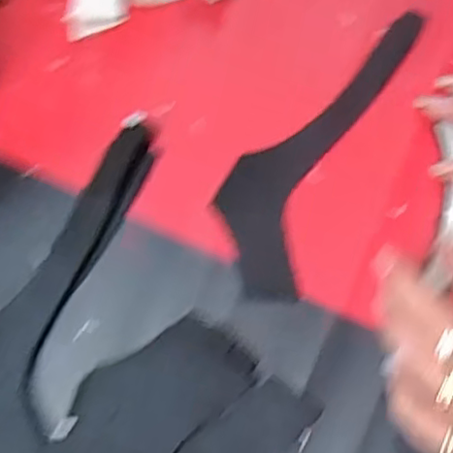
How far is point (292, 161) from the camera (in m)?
0.358
